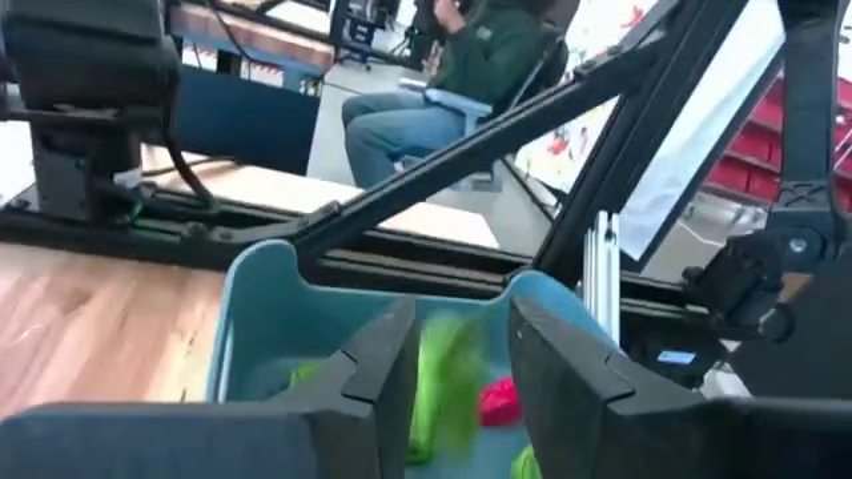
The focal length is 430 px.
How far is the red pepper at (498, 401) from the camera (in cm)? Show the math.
Physical span ≈ 2.7 cm
Edges: (496, 380), (501, 425)
Apparent span = √((501 - 496)² + (425 - 380)²) = 45 px
Depth = focal length × physical span / apparent span = 430 × 2.7 / 45 = 25.8 cm
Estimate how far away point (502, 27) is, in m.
1.620
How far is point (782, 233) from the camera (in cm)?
41.6
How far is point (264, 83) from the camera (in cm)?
121.6
